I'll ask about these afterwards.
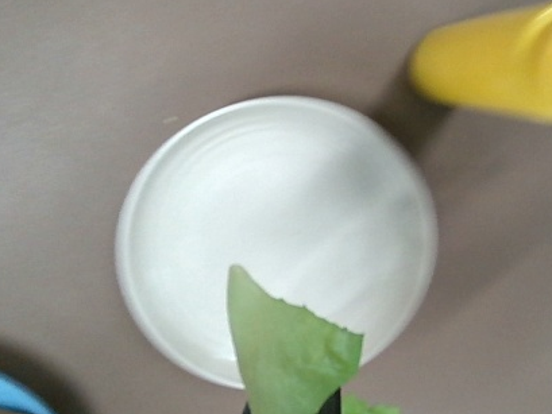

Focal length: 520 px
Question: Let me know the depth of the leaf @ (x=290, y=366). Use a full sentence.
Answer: From the viewpoint of this photo, the leaf @ (x=290, y=366) is 0.141 m away.

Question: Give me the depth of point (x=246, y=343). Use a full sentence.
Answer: The depth of point (x=246, y=343) is 0.143 m.

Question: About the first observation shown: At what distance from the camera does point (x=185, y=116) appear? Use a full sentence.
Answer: The camera sees point (x=185, y=116) at a depth of 0.336 m.

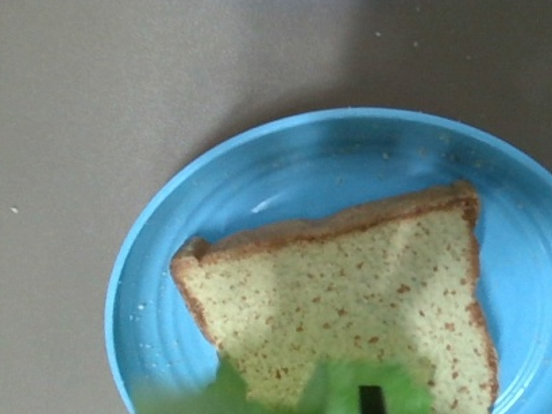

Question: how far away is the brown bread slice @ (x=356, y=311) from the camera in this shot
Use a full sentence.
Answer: The scene depth at the brown bread slice @ (x=356, y=311) is 0.191 m.

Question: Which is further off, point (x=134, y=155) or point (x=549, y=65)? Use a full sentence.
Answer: From the camera's viewpoint, the farther of point (x=134, y=155) and point (x=549, y=65) is point (x=134, y=155).

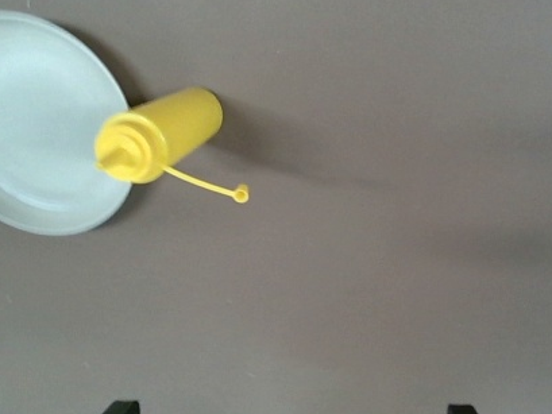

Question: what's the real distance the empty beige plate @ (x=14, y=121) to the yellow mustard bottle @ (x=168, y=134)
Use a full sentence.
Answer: The empty beige plate @ (x=14, y=121) and the yellow mustard bottle @ (x=168, y=134) sit about 0.240 m from each other.

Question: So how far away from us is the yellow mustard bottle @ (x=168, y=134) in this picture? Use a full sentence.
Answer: From where the picture was taken, the yellow mustard bottle @ (x=168, y=134) is about 0.350 m away.

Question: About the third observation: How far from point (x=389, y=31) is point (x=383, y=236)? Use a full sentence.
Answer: Between point (x=383, y=236) and point (x=389, y=31), the distance is 0.183 m.

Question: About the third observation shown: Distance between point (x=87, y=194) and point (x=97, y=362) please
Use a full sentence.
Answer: Between point (x=87, y=194) and point (x=97, y=362), the distance is 0.212 m.

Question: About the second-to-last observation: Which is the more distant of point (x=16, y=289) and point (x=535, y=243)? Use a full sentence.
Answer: Between point (x=16, y=289) and point (x=535, y=243), the more distant from the lens is point (x=16, y=289).

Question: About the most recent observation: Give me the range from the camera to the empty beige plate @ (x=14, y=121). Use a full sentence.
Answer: The empty beige plate @ (x=14, y=121) sits 0.515 m from the camera.

